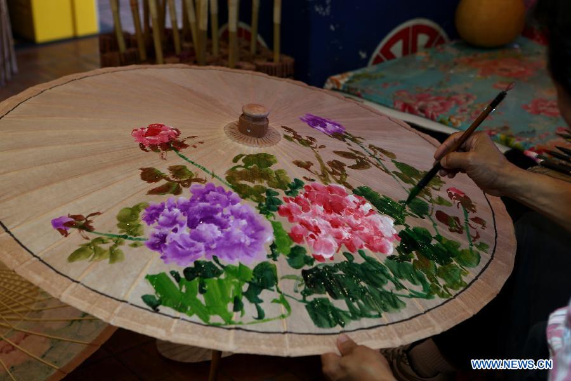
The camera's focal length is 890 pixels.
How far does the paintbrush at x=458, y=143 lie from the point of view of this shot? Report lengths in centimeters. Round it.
Around 140 cm

